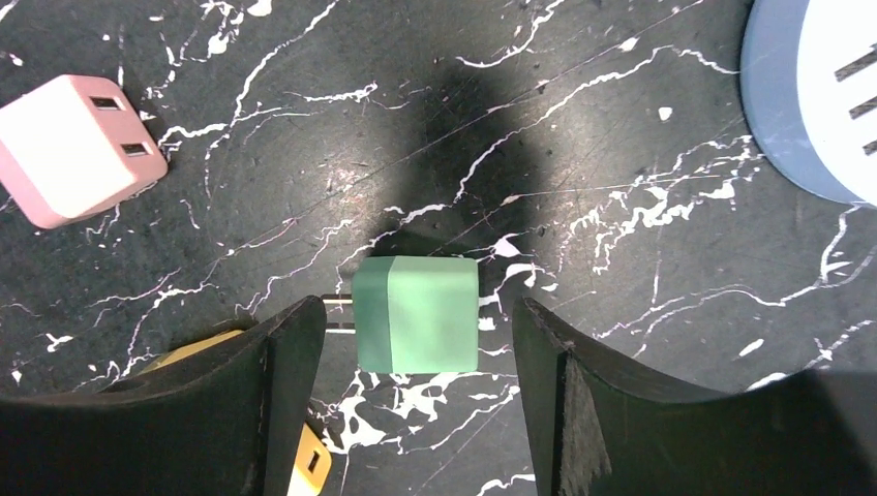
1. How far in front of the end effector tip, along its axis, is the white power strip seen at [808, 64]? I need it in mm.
34
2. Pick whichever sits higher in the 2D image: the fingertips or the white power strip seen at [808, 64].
the white power strip seen at [808, 64]
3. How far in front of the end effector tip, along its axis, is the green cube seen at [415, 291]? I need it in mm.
9
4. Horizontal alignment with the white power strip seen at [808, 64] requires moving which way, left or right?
right
